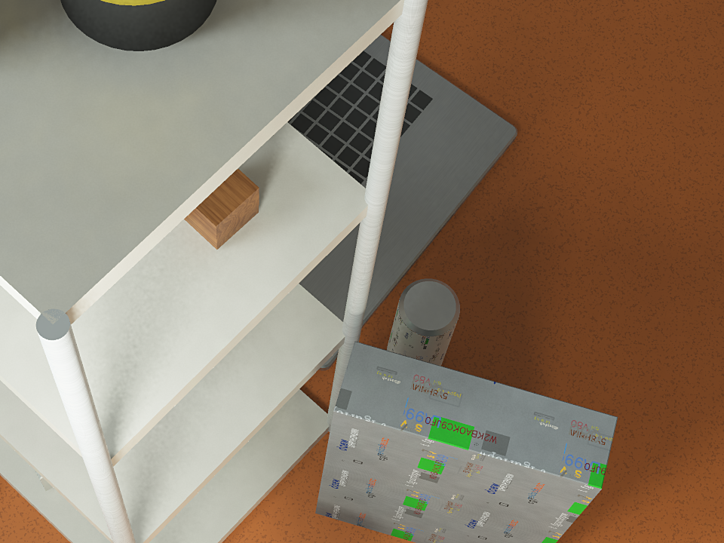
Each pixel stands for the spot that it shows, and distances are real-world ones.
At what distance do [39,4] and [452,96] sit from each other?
85.9cm

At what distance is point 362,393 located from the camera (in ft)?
3.660

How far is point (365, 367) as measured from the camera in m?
1.123

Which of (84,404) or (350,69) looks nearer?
(84,404)

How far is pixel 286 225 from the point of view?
3.145ft

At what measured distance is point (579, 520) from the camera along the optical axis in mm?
1412

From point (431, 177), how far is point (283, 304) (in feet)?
1.197

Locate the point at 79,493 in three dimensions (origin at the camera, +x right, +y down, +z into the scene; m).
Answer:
(-0.204, 0.160, 1.130)

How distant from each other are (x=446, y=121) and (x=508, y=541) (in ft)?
1.459

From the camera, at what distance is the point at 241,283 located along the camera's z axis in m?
0.942

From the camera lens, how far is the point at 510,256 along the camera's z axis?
4.939ft

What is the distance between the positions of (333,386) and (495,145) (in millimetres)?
349

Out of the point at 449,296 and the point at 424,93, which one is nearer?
the point at 449,296

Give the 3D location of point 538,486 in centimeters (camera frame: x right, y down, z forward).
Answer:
(12.8, 15.7, 113.9)

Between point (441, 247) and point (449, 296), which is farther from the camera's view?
point (441, 247)

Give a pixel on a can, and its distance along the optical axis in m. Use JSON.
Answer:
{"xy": [424, 320], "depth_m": 1.331}

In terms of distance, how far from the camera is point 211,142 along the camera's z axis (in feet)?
2.327

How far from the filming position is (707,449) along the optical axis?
1446 mm
